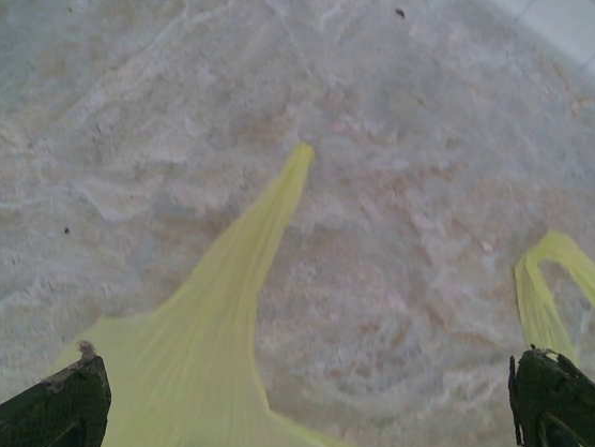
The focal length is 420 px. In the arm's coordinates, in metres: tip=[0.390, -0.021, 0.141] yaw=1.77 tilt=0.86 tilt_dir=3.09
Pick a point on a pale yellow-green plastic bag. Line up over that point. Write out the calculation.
Pale yellow-green plastic bag: pixel (193, 423)
Spot straight below the gripper: (238, 382)
Offset right in the picture ≈ -0.022 m
Offset up in the picture ≈ -0.019 m
Picture right, in the arm's axes = (cos(yaw), sin(yaw)) = (cos(1.77), sin(1.77)) = (-0.198, 0.980)
Picture up, in the arm's axes = (-sin(yaw), cos(yaw)) = (-0.980, -0.198)
Move = offset right · picture right + offset up · picture up = -0.022 · (-0.198, 0.980) + (-0.019) · (-0.980, -0.198) = (0.023, -0.018) m
New position = tip + move = (0.390, -0.021) + (0.023, -0.018) = (0.413, -0.039) m
Distance to move = √(0.023² + (-0.018)²) = 0.029 m
Lined up already (within 0.02 m)? 0.029 ≥ 0.02, so no
